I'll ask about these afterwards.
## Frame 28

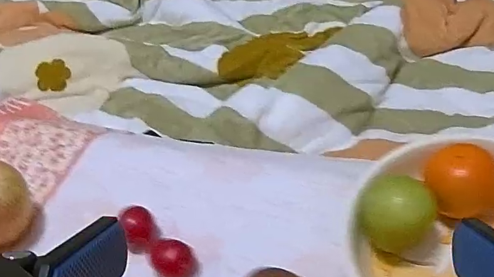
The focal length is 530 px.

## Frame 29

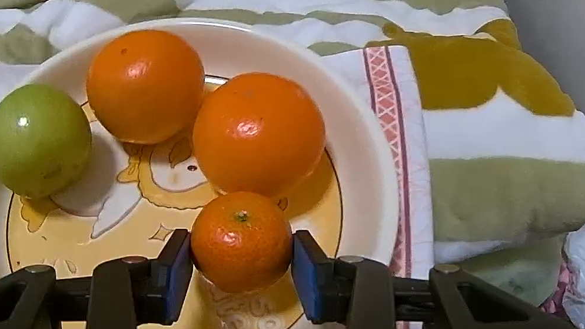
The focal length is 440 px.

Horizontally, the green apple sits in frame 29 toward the left.
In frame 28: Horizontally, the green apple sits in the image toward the right.
